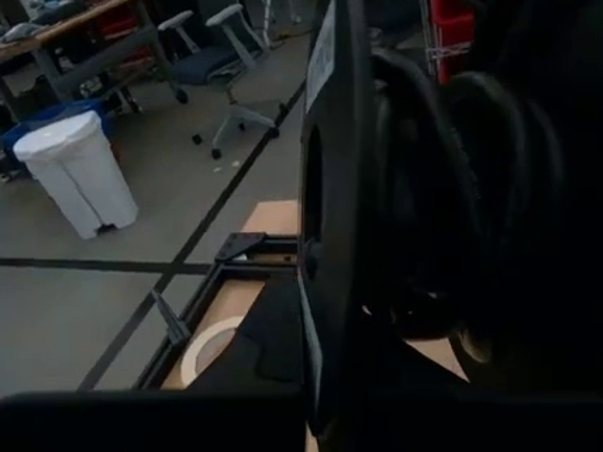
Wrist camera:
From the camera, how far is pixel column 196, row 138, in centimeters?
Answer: 323.3 cm
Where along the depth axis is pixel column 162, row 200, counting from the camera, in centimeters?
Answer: 263.0 cm
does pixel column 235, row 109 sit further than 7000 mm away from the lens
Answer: No
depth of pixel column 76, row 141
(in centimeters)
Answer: 213.7 cm
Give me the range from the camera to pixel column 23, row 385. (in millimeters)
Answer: 1706 mm
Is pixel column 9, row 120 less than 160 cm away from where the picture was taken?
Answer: No
